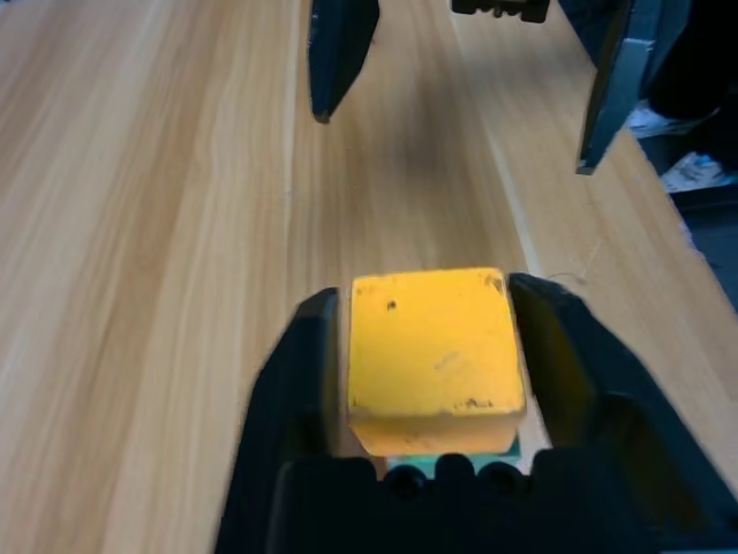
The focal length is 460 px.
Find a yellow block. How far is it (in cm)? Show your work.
Pixel: (434, 368)
Edge pixels: (350, 368), (518, 358)
Size in the image = sqrt((518 - 350)^2 + (368 - 358)^2) = 168 px
Actual size ≈ 4.1 cm
Distance from the camera = focal length * actual size / size in the image = 460 * 4.1 / 168 = 11.2 cm
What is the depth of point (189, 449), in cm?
22.7
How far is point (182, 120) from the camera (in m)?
0.370
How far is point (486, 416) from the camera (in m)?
0.105
